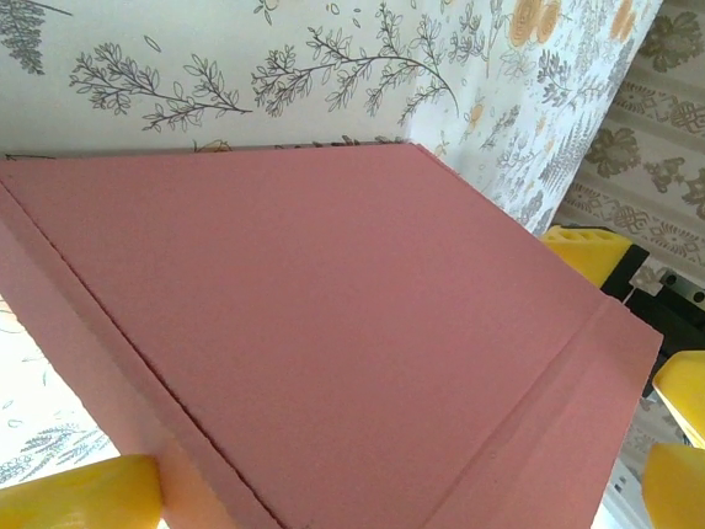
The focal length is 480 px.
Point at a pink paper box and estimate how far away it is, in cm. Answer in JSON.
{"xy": [379, 394], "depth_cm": 11.0}
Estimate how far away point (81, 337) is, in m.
0.097
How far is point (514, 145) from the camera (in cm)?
39.7
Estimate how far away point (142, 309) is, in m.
0.101
